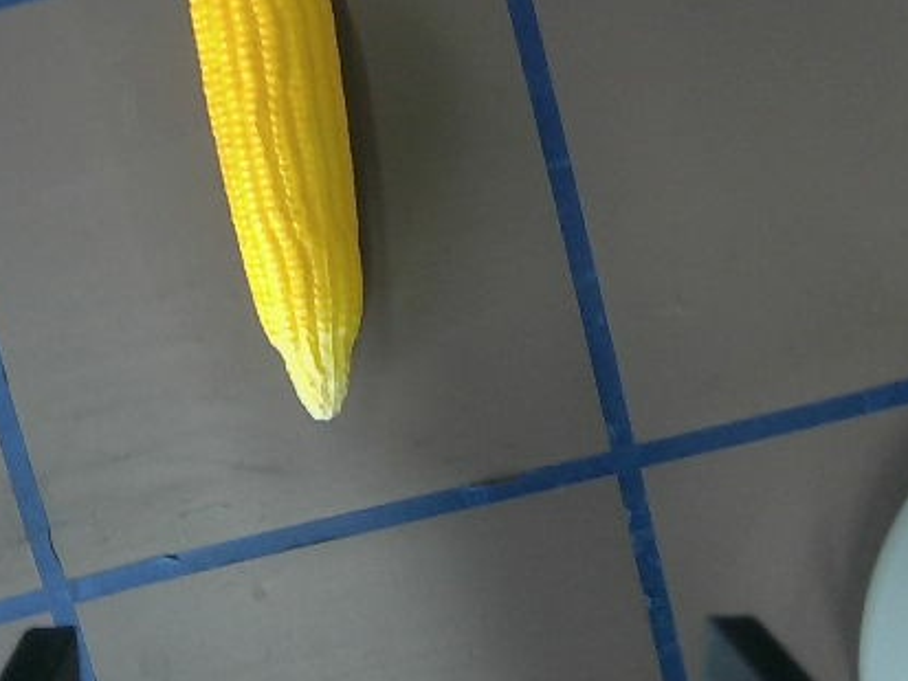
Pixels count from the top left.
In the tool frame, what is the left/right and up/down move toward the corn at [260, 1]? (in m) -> To line the gripper up with the corn at [260, 1] in its own frame, it should move 0.027 metres to the left and 0.135 metres up.
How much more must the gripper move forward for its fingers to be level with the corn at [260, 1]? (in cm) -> Counting only the direction the gripper points, the corn at [260, 1] is ahead of the jaw tips by 21.4 centimetres.
